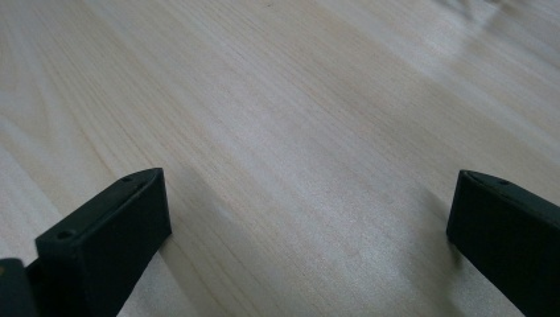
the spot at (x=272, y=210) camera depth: 10.7 cm
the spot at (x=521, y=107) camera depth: 12.4 cm
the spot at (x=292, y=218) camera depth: 10.6 cm
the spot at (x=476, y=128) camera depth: 12.1 cm
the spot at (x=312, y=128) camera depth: 12.0 cm
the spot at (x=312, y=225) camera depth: 10.6 cm
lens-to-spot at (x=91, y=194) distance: 10.9 cm
